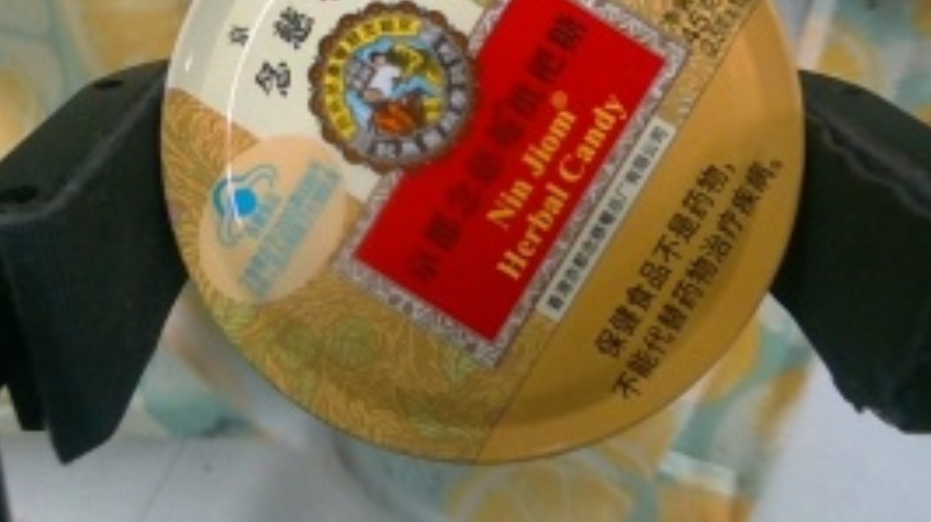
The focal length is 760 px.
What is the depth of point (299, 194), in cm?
7.5
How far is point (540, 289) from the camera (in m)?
0.075
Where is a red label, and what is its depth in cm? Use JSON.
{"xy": [463, 229], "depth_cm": 7.5}
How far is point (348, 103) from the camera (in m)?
0.075
